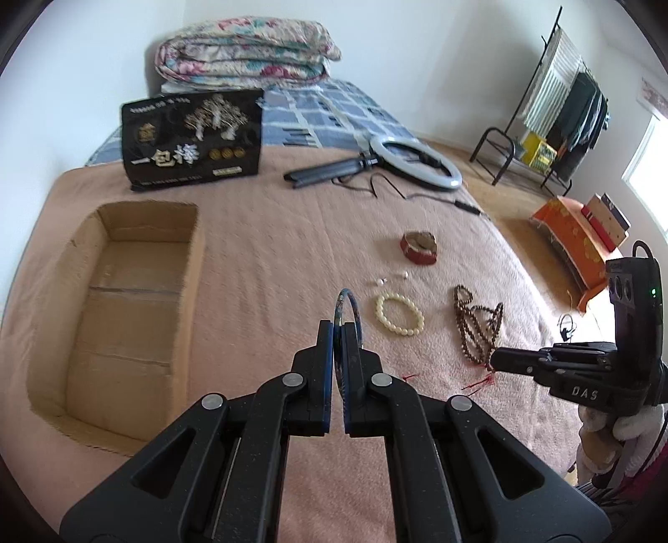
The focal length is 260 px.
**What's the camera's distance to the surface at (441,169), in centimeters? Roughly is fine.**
62 centimeters.

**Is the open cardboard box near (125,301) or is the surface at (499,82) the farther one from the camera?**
The surface at (499,82).

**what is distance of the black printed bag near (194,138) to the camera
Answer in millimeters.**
317 millimeters.

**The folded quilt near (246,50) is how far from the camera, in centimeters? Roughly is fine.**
68 centimeters.

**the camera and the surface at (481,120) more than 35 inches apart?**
Yes.

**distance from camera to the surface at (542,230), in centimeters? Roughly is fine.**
130 centimeters.

